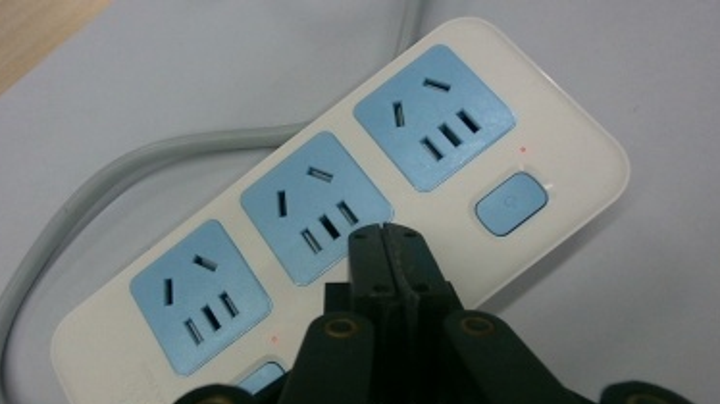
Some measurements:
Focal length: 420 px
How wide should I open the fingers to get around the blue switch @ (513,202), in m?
Just about 0.010 m.
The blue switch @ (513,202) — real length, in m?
I make the blue switch @ (513,202) about 0.018 m.
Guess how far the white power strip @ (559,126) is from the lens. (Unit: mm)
Around 111 mm.
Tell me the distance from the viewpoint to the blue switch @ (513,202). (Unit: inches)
The depth is 4.3 in.
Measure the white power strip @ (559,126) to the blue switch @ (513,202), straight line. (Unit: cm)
approx 2.5 cm
